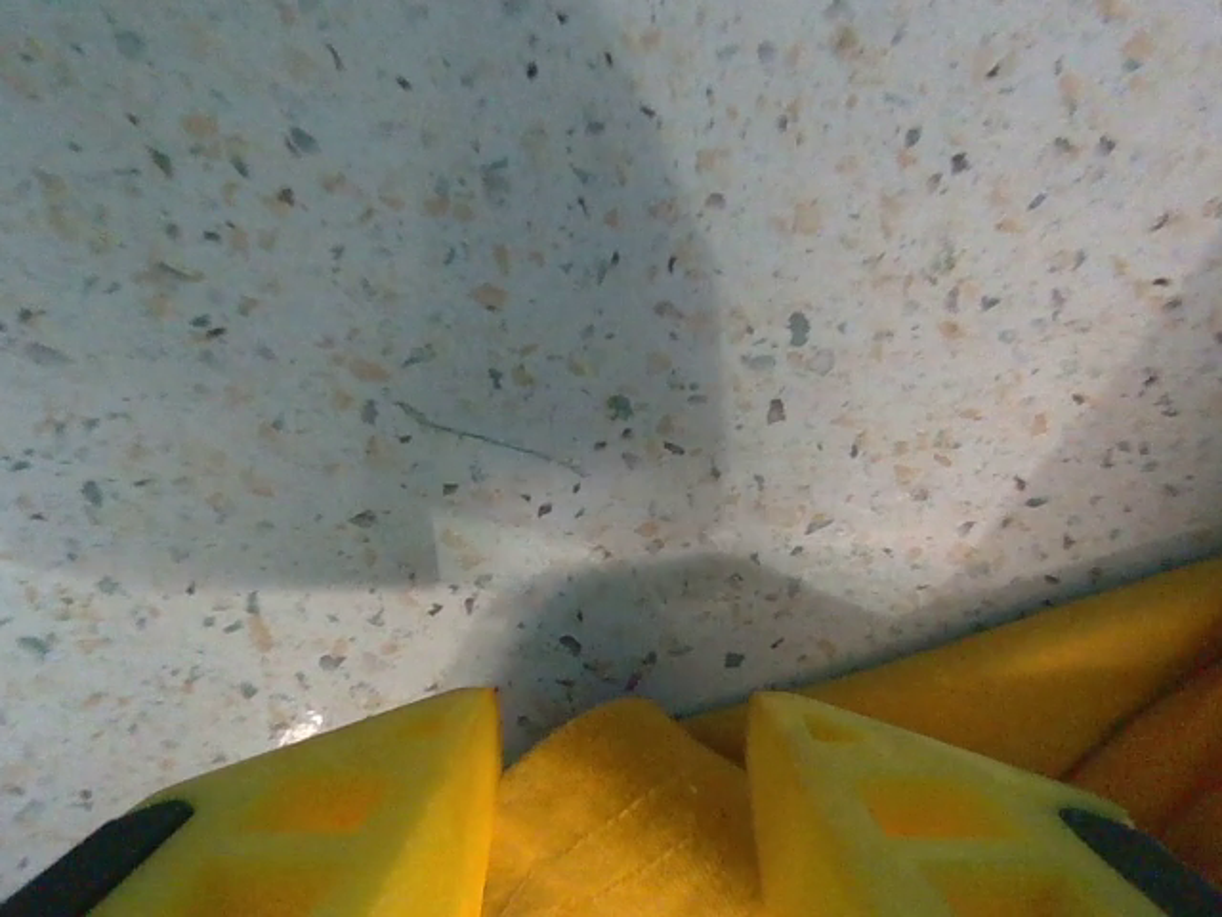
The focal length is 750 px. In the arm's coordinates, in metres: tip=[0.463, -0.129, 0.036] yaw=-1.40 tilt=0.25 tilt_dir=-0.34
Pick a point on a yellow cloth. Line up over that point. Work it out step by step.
Yellow cloth: at (621, 816)
Where the gripper would land: (605, 649)
Offset right in the image ≈ 0.000 m
Offset up in the image ≈ -0.011 m
Image right, in the arm's axes = (cos(yaw), sin(yaw)) = (cos(-1.40), sin(-1.40)) = (0.170, -0.985)
Image up, in the arm's axes = (-sin(yaw), cos(yaw)) = (0.985, 0.170)
Move = offset right × image right + offset up × image up = 0.000 × (0.170, -0.985) + (-0.011) × (0.985, 0.170) = (-0.011, -0.002) m
Goal = tip + move = (0.463, -0.129) + (-0.011, -0.002) = (0.452, -0.131) m
Length of the move = √((-0.011)² + (-0.002)²) = 0.011 m
Lined up to begin with (within 0.02 m)? 0.011 < 0.02, so yes
